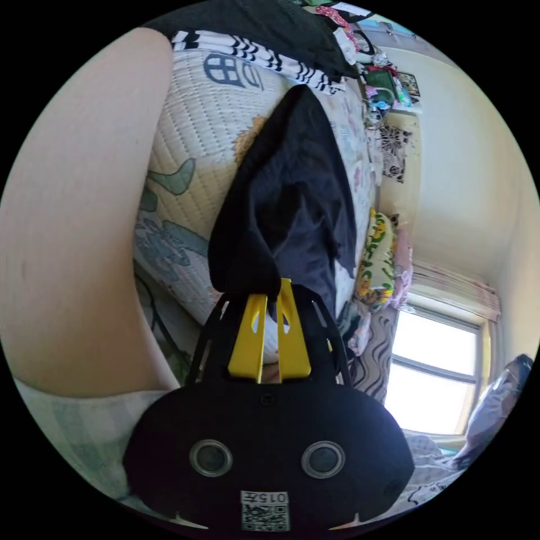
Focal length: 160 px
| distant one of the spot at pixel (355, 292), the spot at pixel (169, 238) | the spot at pixel (355, 292) |
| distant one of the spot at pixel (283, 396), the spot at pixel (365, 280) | the spot at pixel (365, 280) |
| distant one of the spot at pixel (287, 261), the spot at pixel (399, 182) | the spot at pixel (399, 182) |
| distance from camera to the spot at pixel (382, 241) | 120.6 centimetres |
